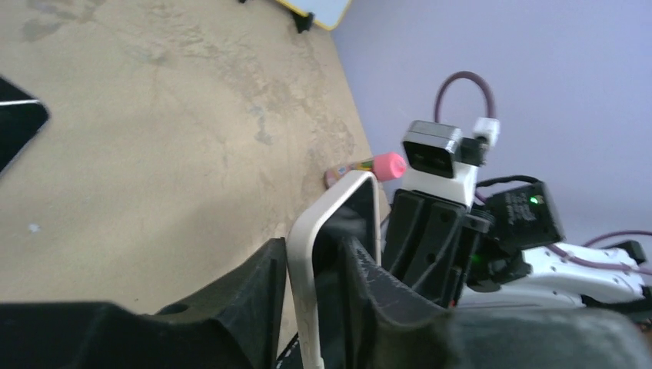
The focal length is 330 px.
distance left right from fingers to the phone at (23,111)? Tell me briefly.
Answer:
Estimate: 203 mm to the left.
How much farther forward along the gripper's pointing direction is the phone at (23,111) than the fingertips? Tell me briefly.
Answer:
The phone at (23,111): 108 mm.
